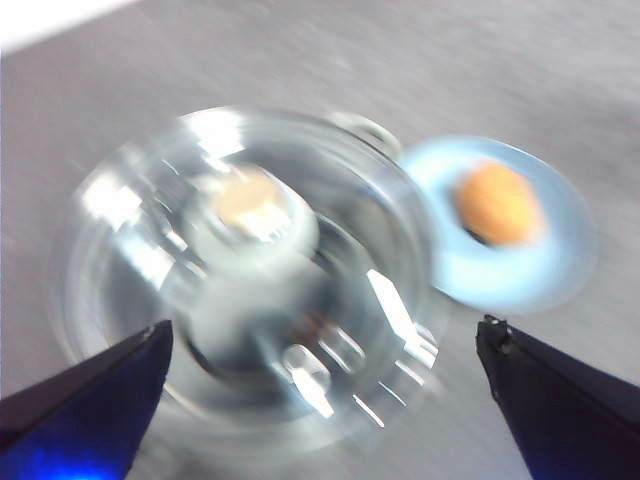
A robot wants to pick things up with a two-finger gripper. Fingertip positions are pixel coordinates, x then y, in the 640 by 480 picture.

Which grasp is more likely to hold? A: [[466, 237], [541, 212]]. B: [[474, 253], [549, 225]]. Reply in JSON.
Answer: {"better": "A", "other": "slips"}

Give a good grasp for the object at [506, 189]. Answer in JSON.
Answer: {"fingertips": [[449, 205], [539, 215]]}

